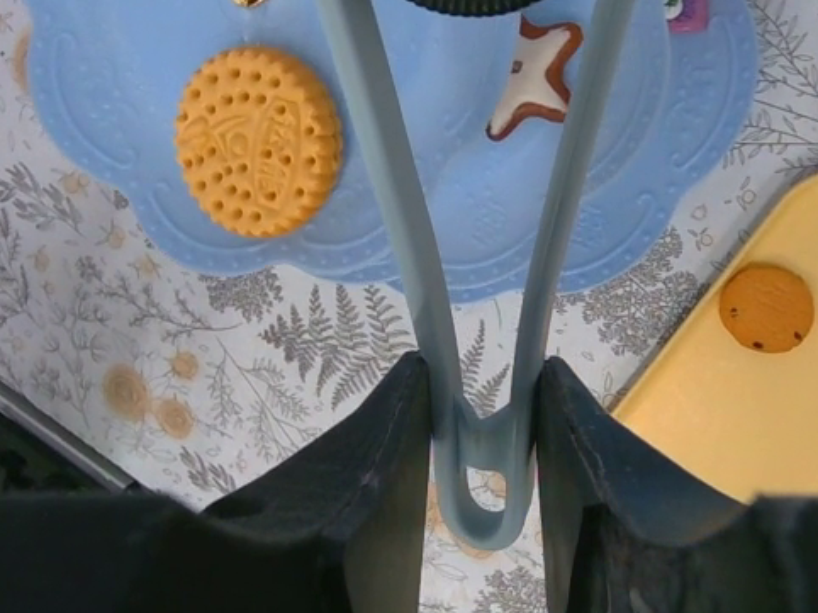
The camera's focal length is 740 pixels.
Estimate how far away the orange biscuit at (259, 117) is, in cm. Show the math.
Actual span ≈ 4.7 cm
Endpoints: (259, 46), (259, 236)
Span in the image = 236 - 46 = 190 px
Distance from the camera = focal length × actual span / span in the image = 740 × 4.7 / 190 = 18.3 cm
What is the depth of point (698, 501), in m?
0.07
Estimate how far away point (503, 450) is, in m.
0.14
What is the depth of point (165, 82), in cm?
20.4
